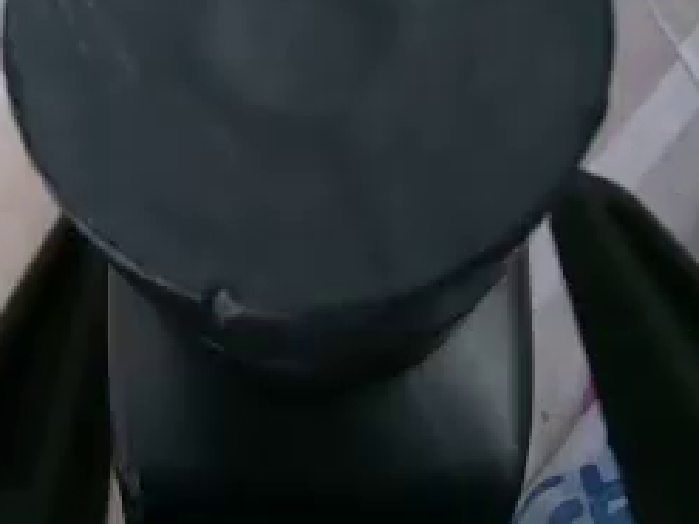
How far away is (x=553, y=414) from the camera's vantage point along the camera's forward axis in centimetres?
18.2

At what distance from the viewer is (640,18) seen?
0.20 metres

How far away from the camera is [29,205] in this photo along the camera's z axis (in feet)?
0.60

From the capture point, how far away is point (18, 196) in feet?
0.60

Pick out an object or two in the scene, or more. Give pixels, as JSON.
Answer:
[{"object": "black round-capped bottle", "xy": [307, 26]}]

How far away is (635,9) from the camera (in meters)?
0.20
